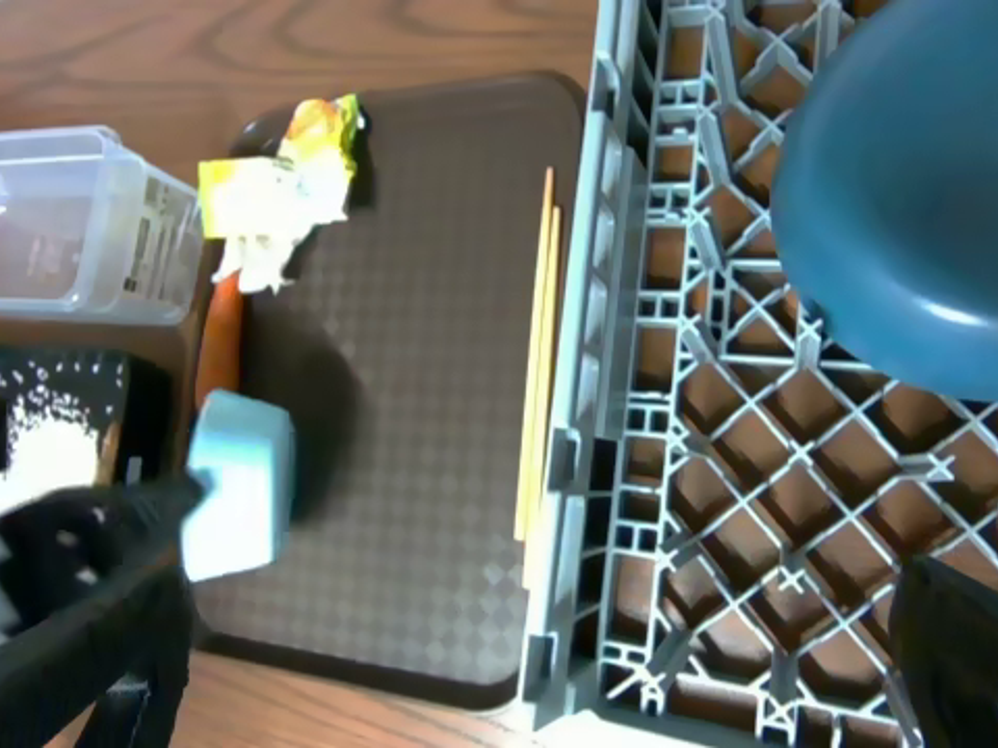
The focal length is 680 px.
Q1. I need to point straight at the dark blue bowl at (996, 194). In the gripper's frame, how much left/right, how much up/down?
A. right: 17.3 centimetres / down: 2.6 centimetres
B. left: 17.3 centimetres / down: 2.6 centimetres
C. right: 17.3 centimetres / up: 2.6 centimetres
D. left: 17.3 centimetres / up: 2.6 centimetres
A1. C. right: 17.3 centimetres / up: 2.6 centimetres

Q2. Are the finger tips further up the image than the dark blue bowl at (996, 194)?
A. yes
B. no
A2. B. no

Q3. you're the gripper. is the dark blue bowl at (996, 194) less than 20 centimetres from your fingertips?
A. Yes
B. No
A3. B. No

